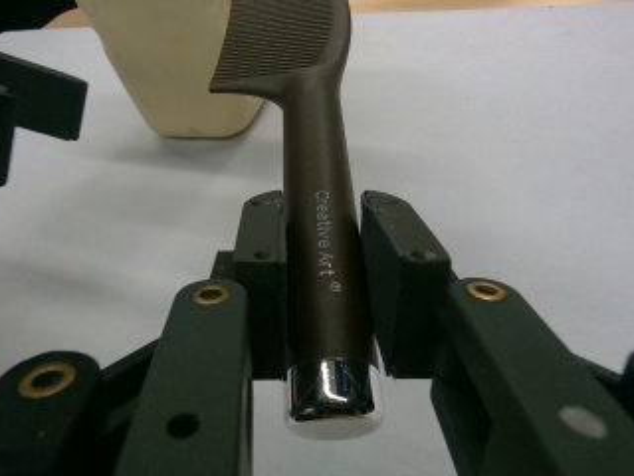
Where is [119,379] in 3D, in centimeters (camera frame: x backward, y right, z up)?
(-6.4, -3.0, -2.2)

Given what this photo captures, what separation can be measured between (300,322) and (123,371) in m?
0.03

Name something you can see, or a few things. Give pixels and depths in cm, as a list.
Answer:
- comb [319,199]: 9.5 cm

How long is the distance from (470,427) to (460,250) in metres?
0.15

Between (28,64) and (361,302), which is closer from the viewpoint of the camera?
(361,302)

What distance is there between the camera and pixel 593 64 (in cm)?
27.8

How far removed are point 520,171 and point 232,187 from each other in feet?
0.53

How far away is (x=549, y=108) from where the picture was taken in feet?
0.85

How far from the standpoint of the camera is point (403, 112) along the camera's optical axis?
0.28 meters

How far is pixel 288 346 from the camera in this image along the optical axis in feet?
0.27

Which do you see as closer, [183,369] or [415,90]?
[183,369]

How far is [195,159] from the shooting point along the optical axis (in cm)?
28.5

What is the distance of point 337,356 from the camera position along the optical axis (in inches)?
3.09

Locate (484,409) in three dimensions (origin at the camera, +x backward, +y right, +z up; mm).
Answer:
(-65, 25, -25)

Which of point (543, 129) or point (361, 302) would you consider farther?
point (543, 129)

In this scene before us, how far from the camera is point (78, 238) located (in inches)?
10.03

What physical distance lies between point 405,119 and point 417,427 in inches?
7.30

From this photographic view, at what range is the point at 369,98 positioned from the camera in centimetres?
29.6
